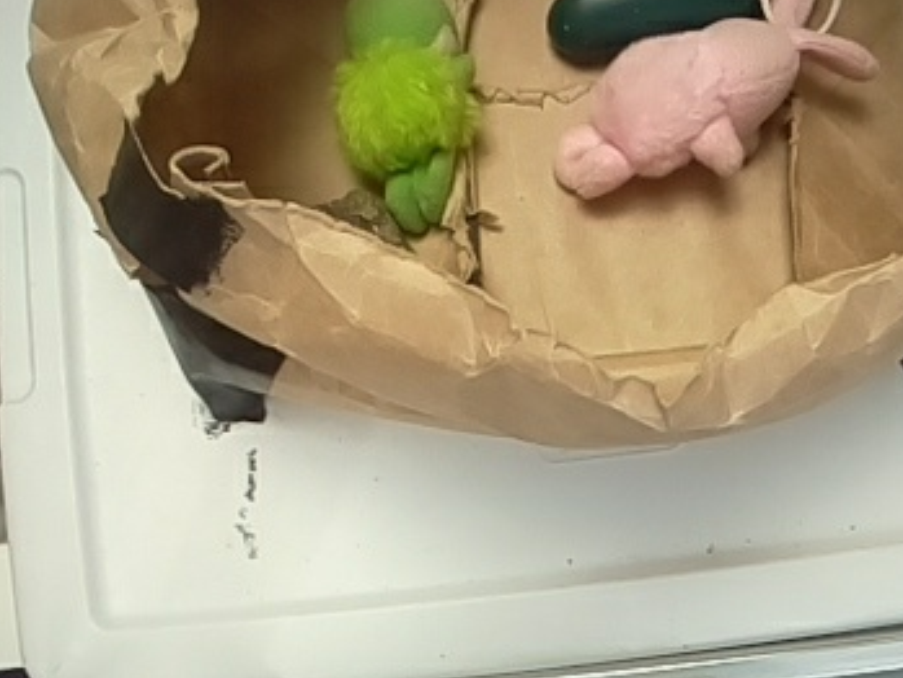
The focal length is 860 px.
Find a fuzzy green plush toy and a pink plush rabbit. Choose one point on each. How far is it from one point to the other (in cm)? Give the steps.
Fuzzy green plush toy: at (404, 104), depth ≈ 25.3 cm
Pink plush rabbit: at (681, 97), depth ≈ 25.0 cm
Difference in the image plane ≈ 8.2 cm
Depth difference = 25.3 - 25.0 = 0.3 cm
Distance = √(difference in the image plane² + depth difference²) = √(8.2² + 0.3²) = 8.2 cm
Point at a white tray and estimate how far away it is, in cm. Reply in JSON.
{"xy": [301, 552], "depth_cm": 28.6}
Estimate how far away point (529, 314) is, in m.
0.283
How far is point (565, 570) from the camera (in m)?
0.282
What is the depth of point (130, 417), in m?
0.293
